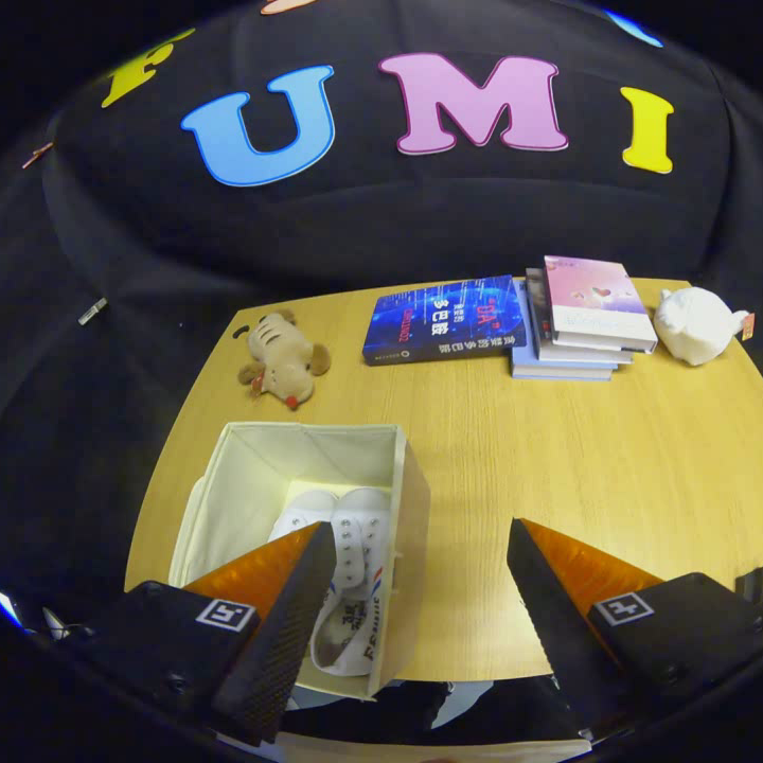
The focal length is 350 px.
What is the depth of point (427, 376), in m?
0.560
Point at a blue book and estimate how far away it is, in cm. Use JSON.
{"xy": [443, 319], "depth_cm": 56.4}
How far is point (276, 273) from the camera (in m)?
0.803
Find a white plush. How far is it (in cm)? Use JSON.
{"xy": [695, 323], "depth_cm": 42.3}
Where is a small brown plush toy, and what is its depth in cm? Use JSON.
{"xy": [284, 359], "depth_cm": 55.4}
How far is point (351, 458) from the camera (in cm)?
35.4
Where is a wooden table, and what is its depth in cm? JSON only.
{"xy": [637, 455], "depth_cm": 40.3}
